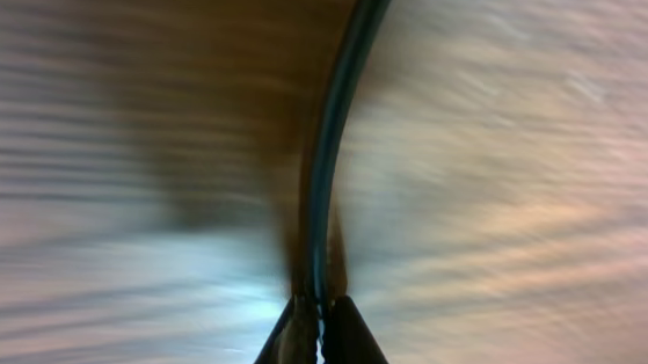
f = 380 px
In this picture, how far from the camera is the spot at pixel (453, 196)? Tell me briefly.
0.09 m, roughly.

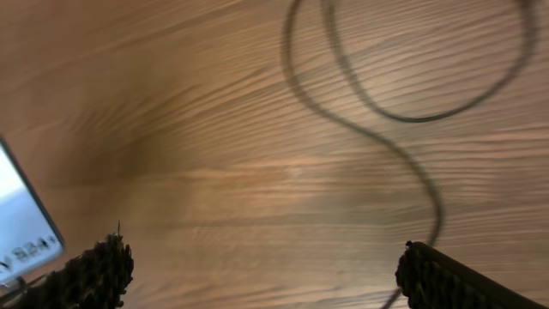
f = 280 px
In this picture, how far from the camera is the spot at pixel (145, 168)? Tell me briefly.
0.42 m, roughly.

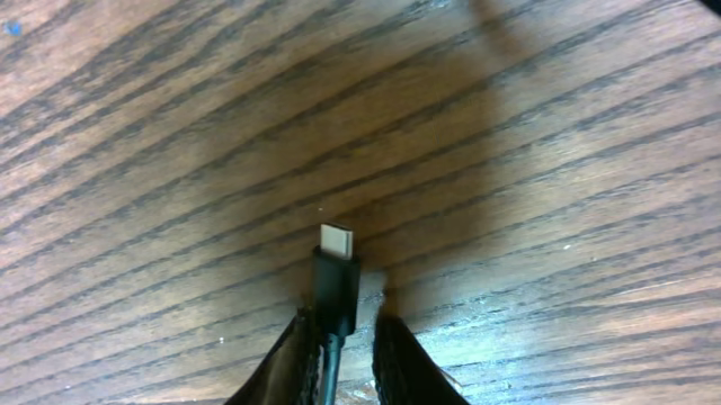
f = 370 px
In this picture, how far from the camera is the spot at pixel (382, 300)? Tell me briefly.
0.10 m, roughly.

